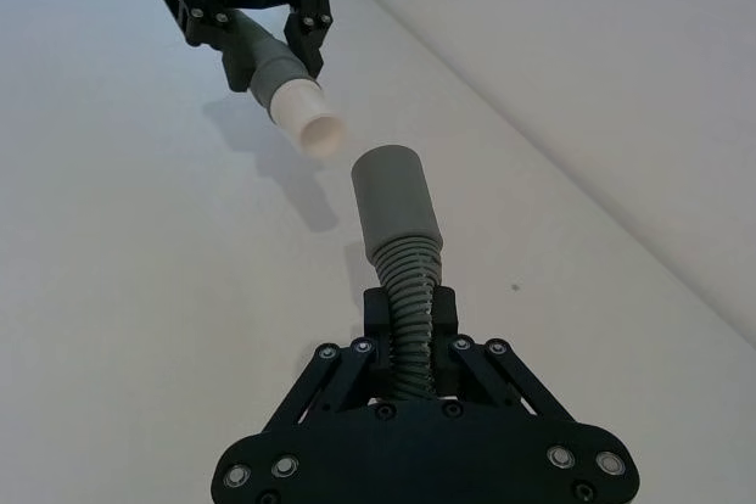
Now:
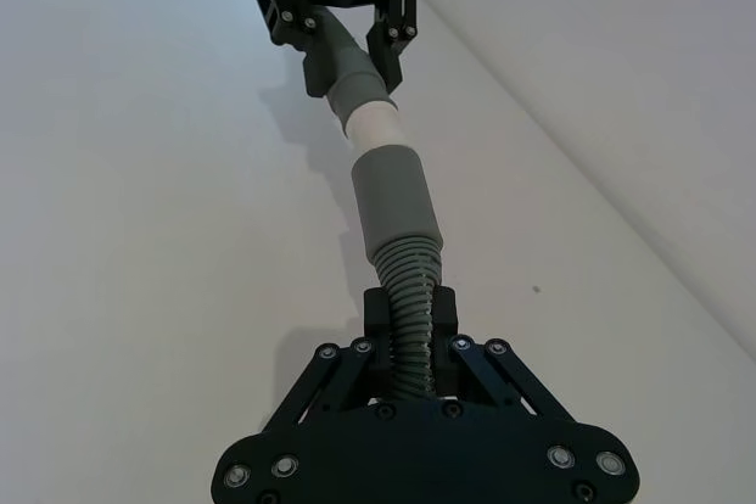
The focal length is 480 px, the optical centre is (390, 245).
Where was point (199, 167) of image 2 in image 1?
[164, 200]
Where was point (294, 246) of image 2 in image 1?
[266, 269]
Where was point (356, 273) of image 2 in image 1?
[330, 289]
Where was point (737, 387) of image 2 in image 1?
[720, 362]
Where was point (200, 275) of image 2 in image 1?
[173, 309]
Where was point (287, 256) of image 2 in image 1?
[260, 280]
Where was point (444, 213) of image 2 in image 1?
hidden
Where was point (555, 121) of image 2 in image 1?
[521, 116]
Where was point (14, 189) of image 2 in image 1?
out of view
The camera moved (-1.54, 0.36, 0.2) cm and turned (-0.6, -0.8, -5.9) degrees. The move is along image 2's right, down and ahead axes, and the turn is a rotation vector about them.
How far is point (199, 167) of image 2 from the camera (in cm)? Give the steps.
Match in image 1: (164, 200)
Lens distortion: small
With the camera's turn undone = (164, 200) rotated by (0.6, 0.8, 5.9) degrees = (178, 173)
Shift in x = 178 - 199 = -21 px
Pixels from centre = 178 - 390 = -212 px
Depth = (focal length * move right - pixels from centre * move ahead) / shift = (480 * (-1.54) - (-212) * 0.2) / (-21) = (-739.2 - (-42.4)) / (-21) = -696.8 / (-21) = 33.2 cm
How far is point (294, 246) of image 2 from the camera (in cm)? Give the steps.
Match in image 1: (266, 269)
Lens distortion: small
With the camera's turn undone = (266, 269) rotated by (0.6, 0.8, 5.9) degrees = (272, 251)
Shift in x = 272 - 294 = -22 px
Pixels from centre = 272 - 390 = -118 px
Depth = (focal length * move right - pixels from centre * move ahead) / shift = (480 * (-1.54) - (-118) * 0.2) / (-22) = (-739.2 - (-23.6)) / (-22) = -715.6 / (-22) = 32.5 cm
